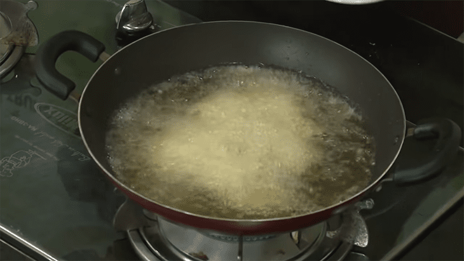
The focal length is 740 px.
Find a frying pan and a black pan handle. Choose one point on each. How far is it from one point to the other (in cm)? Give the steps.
Frying pan: pixel (242, 49), depth ≈ 77.5 cm
Black pan handle: pixel (56, 51), depth ≈ 69.0 cm
Offset in the image plane ≈ 17.5 cm
Depth offset = 77.5 − 69.0 = 8.5 cm
Straight-line distance = √(offset in the image plane² + depth offset²) = √(17.5² + 8.5²) = 19.5 cm
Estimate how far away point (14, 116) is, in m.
0.751
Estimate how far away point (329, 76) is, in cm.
75.6
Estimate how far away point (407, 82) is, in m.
0.744
